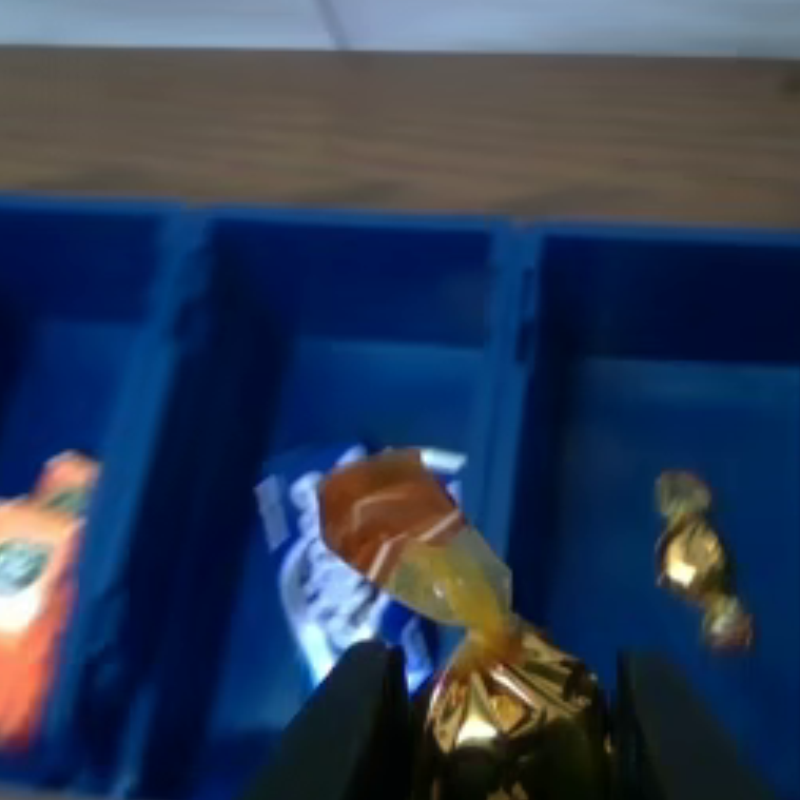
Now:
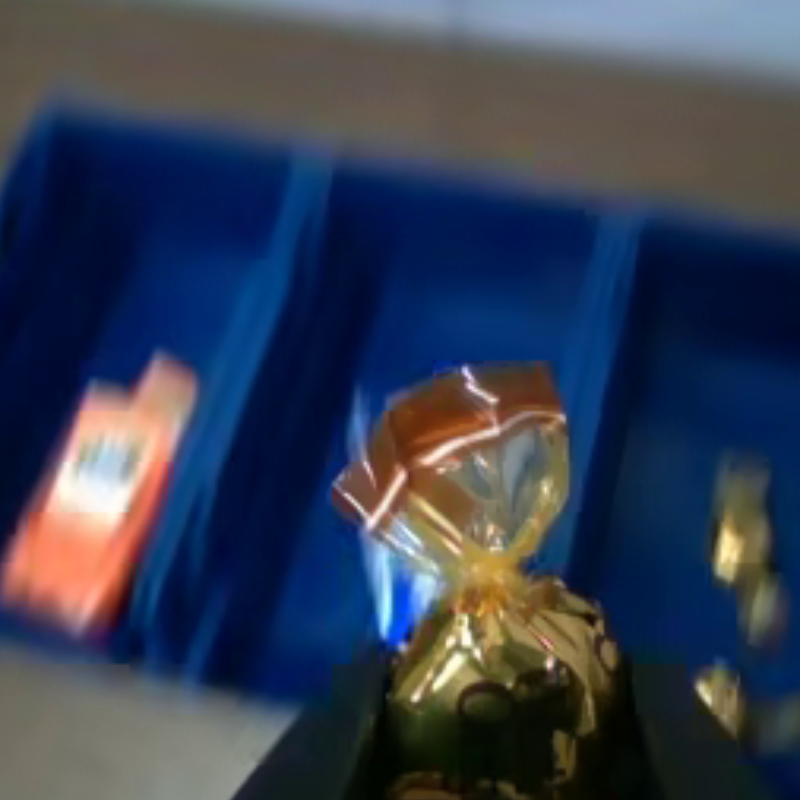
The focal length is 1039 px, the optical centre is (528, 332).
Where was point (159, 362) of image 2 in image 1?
[58, 453]
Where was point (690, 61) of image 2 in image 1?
[584, 52]
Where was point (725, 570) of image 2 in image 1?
[679, 596]
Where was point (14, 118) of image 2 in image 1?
out of view
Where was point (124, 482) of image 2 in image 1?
[33, 586]
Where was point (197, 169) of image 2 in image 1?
[65, 242]
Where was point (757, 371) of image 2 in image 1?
[690, 374]
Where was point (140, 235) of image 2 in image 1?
[23, 314]
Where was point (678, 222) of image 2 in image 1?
[579, 238]
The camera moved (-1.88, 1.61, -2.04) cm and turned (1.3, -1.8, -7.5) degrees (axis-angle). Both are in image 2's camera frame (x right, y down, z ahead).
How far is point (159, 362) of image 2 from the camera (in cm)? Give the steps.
Match in image 1: (58, 453)
Lens distortion: small
Corrected for the turn = (58, 453) rotated by (-1.3, 1.8, 7.5) degrees = (83, 415)
Disparity in x = 83 - 159 = -76 px
Pixels from centre = 83 - 528 = -445 px
Depth = (focal length × move right - pixels from centre × move ahead) / disparity = (1039 × (-1.88) - (-445) × (-2.04)) / (-76) = (-1953.32 - 907.8) / (-76) = -2861.12 / (-76) = 37.6 cm
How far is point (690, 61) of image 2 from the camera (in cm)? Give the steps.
Match in image 1: (584, 52)
Lens distortion: small
Corrected for the turn = (584, 52) rotated by (-1.3, 1.8, 7.5) degrees = (651, 88)
Disparity in x = 651 - 690 = -39 px
Pixels from centre = 651 - 528 = 123 px
Depth = (focal length × move right - pixels from centre × move ahead) / disparity = (1039 × (-1.88) - 123 × (-2.04)) / (-39) = (-1953.32 - (-250.92)) / (-39) = -1702.4 / (-39) = 43.7 cm
